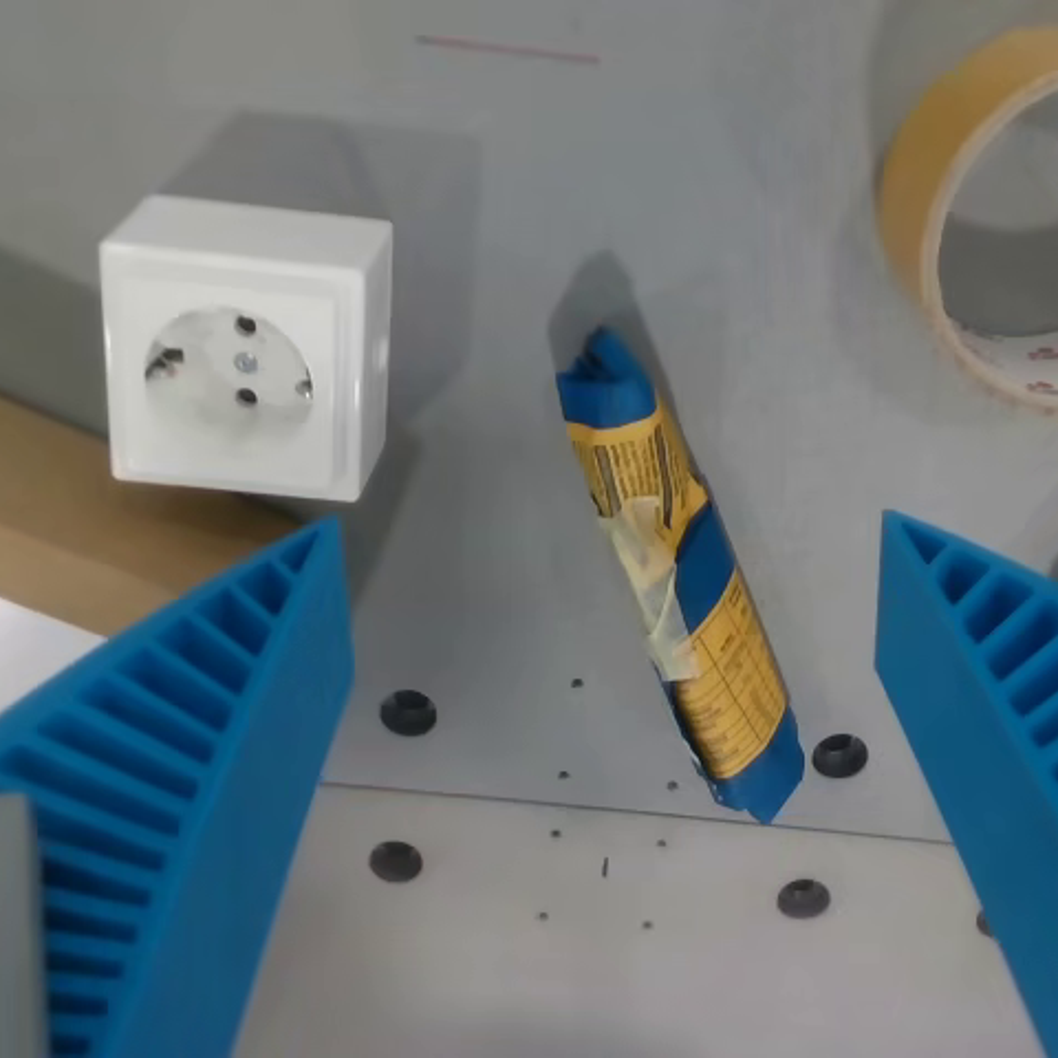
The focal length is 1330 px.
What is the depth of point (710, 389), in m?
0.374
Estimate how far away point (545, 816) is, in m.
0.443
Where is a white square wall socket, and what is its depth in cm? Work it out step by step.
Pixel: (245, 314)
Edge pixels: (232, 487), (252, 206)
Apparent span = √((252 - 232)² + (487 - 206)²) = 282 px
True span ≈ 7.3 cm
Distance = focal length · true span / apparent span = 1330 · 7.3 / 282 = 34.4 cm
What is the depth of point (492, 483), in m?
0.387
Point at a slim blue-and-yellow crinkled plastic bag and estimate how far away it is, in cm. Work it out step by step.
Pixel: (706, 640)
Edge pixels: (588, 340), (775, 816)
Apparent span = √((775 - 588)² + (816 - 340)²) = 511 px
True span ≈ 15.4 cm
Distance = focal length · true span / apparent span = 1330 · 15.4 / 511 = 40.1 cm
